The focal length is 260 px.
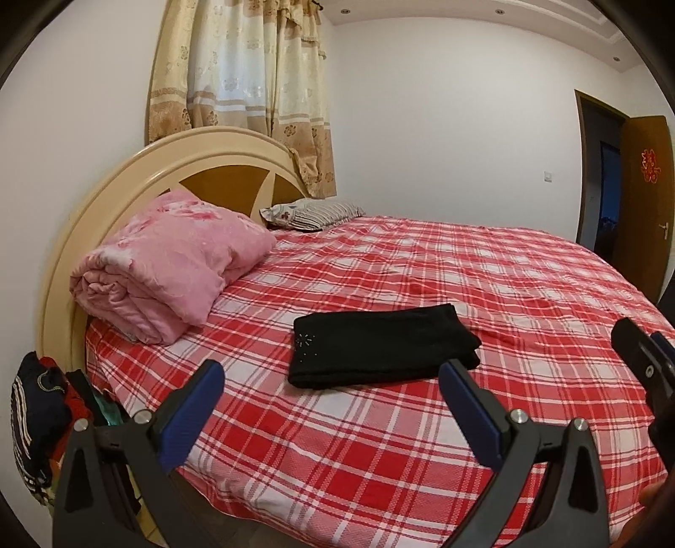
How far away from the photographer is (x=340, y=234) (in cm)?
113.2

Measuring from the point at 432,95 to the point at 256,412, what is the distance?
2530 millimetres

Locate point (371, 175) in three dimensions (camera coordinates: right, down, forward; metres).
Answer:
(0.353, -0.956, 2.028)

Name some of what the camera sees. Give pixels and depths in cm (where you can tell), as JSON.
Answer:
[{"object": "brown door", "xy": [646, 202]}, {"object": "red plaid bed", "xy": [485, 274], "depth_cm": 70.1}, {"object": "rolled pink quilt", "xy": [165, 266], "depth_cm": 43.6}, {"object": "striped pillow", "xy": [312, 213], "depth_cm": 127.7}, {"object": "cream headboard", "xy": [127, 177], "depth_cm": 60.0}]

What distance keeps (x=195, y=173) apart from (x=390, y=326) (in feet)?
3.064

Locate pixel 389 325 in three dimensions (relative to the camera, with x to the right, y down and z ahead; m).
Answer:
(0.103, 0.065, 0.433)

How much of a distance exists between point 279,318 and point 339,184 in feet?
6.002

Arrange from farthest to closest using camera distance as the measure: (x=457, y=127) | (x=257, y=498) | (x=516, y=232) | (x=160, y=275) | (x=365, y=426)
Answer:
(x=457, y=127) > (x=516, y=232) > (x=160, y=275) > (x=365, y=426) > (x=257, y=498)

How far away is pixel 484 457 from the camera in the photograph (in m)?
0.063

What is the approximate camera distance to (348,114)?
1915mm

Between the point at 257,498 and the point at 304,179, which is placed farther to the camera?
the point at 304,179

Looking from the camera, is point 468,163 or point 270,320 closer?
point 270,320

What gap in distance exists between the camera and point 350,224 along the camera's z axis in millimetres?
1359

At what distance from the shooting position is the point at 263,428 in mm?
300

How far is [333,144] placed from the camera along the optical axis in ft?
6.414

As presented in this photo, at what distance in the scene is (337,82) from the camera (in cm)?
184.6

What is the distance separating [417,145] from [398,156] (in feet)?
0.680

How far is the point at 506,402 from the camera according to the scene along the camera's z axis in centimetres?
28.2
